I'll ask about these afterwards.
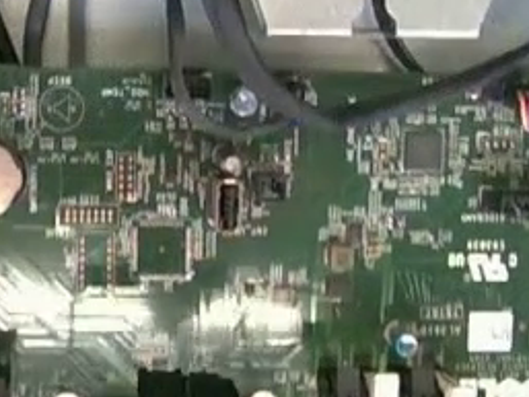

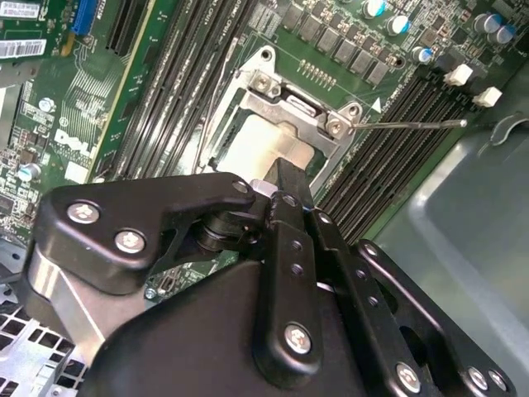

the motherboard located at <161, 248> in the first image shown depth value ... 233 mm
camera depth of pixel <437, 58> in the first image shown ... 250 mm
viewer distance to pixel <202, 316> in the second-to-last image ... 239 mm
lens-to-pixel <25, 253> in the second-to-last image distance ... 226 mm
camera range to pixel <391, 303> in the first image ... 250 mm
